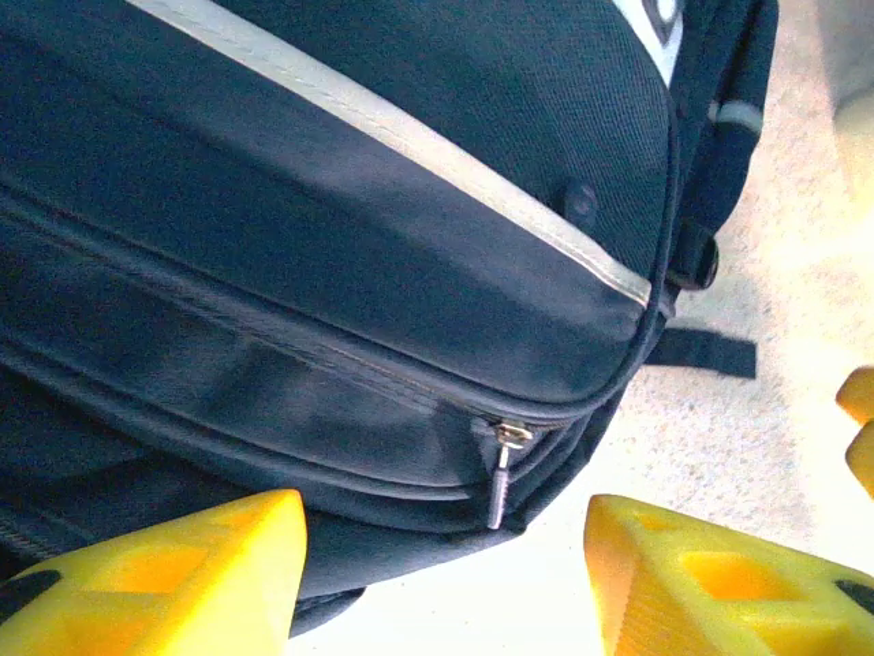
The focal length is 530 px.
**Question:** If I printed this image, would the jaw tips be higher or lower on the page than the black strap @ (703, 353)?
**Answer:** The jaw tips are lower in the image.

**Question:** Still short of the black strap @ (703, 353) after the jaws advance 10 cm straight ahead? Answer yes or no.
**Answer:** yes

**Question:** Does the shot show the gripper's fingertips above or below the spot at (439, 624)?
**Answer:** In the shot, the gripper's fingertips are above the spot at (439, 624).

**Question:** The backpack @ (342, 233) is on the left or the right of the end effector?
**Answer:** Left!

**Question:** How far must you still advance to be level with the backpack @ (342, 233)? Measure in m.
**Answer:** Looks like 0.06 m.

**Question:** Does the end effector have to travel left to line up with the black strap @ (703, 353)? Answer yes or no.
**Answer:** no

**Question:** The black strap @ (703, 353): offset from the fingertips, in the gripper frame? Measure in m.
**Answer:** Shift 0.16 m right, 0.09 m down and 0.22 m forward.

